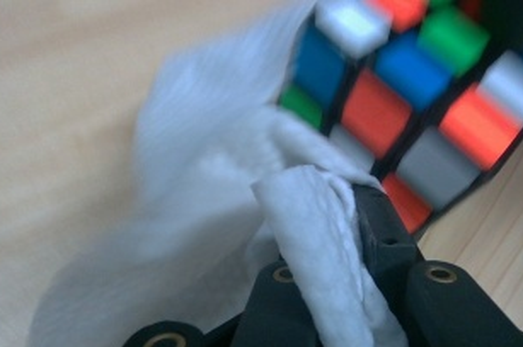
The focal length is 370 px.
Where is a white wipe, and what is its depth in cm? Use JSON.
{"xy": [203, 169], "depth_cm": 10.4}
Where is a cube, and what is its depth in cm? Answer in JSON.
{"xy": [425, 92], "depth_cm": 8.2}
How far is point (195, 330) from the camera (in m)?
0.063
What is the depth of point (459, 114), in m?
0.079
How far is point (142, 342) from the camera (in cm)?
6.0
